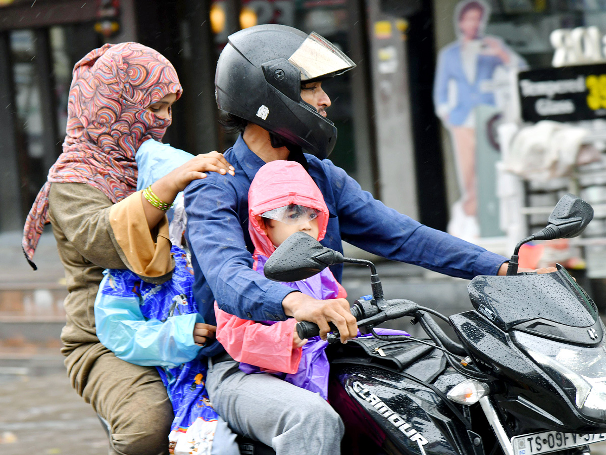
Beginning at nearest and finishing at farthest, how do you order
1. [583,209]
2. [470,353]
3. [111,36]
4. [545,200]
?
1. [470,353]
2. [583,209]
3. [545,200]
4. [111,36]

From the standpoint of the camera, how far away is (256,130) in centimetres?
492

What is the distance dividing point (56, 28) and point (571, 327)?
15.5m

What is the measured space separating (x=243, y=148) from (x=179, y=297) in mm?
607

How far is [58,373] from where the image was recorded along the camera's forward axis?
14078 mm

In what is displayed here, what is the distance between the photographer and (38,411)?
1173cm

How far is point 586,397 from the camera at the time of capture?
3.15 meters

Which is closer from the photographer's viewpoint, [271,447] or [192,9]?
[271,447]

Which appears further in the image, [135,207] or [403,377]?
[135,207]

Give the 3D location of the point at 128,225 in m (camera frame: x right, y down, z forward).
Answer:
(-0.60, -0.01, 4.95)

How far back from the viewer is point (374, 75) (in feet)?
49.4

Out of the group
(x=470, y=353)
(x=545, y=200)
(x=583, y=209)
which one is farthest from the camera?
(x=545, y=200)

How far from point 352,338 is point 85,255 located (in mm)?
1422

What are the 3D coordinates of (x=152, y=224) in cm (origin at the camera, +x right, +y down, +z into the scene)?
(-53, -1, 501)

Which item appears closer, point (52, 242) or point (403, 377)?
point (403, 377)

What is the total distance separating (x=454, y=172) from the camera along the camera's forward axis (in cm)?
1513

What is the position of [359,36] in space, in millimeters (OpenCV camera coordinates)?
(621, -2088, 15594)

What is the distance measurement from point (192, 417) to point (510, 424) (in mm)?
1326

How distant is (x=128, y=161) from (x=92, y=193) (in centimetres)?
47

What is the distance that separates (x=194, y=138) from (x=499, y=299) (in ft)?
47.7

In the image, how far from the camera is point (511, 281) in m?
3.67

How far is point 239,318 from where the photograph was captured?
4051 millimetres

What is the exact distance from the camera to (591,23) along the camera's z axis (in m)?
13.6
